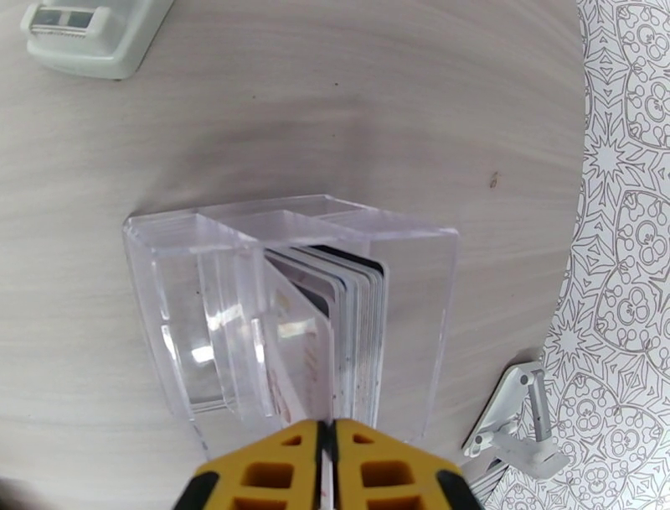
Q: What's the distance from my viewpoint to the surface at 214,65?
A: approx. 12.0 cm
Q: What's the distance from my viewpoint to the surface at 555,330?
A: approx. 34.5 cm
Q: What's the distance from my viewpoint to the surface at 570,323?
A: approx. 32.5 cm
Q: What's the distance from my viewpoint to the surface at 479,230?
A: approx. 20.5 cm
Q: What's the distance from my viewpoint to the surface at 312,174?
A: approx. 15.3 cm
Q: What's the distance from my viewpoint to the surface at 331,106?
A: approx. 14.6 cm
